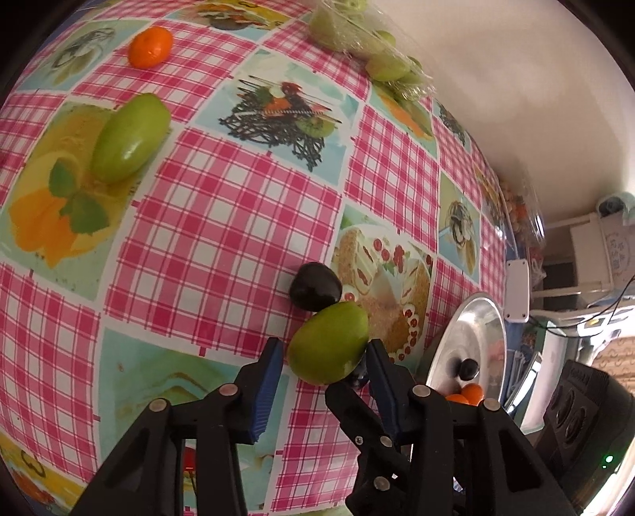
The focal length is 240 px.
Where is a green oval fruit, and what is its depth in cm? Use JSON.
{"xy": [327, 348], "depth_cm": 11.4}
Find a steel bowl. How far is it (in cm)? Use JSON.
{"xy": [475, 332], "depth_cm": 26.7}
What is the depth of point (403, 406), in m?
0.07
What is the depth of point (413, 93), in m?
0.21
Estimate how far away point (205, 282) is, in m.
0.12
